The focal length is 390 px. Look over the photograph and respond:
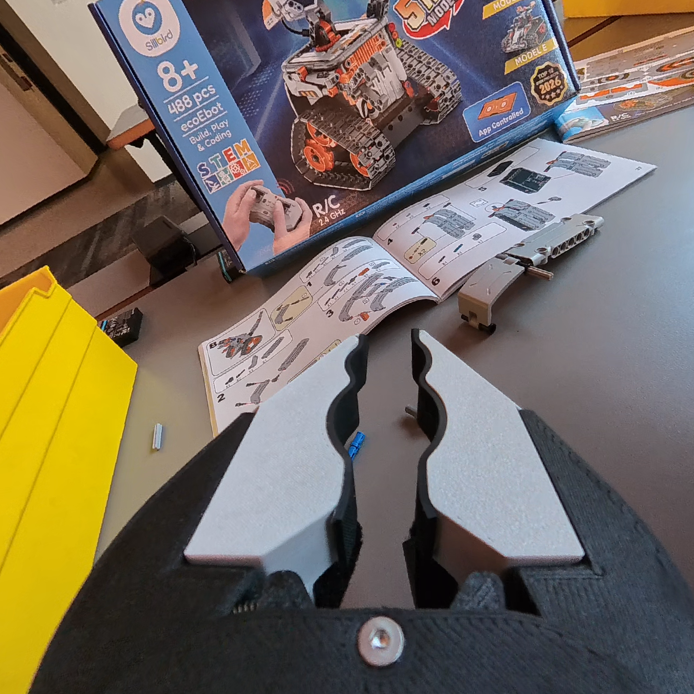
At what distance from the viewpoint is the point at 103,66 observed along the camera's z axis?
3.690 meters

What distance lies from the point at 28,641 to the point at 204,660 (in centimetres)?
21.4

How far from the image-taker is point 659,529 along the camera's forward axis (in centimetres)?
12.8

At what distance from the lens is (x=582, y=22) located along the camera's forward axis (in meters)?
0.518

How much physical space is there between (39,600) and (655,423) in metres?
0.304

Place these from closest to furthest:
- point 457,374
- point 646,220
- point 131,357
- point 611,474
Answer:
point 457,374 → point 611,474 → point 646,220 → point 131,357

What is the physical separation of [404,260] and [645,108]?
0.246 meters

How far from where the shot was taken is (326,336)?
0.911 feet

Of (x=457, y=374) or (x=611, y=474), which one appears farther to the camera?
(x=611, y=474)

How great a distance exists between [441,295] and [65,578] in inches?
10.71

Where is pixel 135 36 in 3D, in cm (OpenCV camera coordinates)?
(-15.6, -23.6, 33.7)

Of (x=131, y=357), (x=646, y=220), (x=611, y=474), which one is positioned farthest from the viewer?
(x=131, y=357)

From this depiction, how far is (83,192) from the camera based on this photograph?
5.455 metres

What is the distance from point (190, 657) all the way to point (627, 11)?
71.2 cm

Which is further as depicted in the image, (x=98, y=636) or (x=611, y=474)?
(x=611, y=474)

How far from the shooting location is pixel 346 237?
14.07 inches

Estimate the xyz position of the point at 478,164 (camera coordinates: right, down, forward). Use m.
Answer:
(0.130, -0.173, 0.370)

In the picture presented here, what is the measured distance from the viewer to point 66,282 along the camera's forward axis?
333.7 cm

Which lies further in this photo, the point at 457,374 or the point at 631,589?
the point at 457,374

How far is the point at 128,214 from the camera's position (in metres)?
3.998

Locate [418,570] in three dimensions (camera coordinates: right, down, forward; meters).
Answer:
(0.032, 0.096, 0.157)

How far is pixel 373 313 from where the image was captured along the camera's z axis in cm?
26.1

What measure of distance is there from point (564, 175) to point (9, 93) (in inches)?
280.13
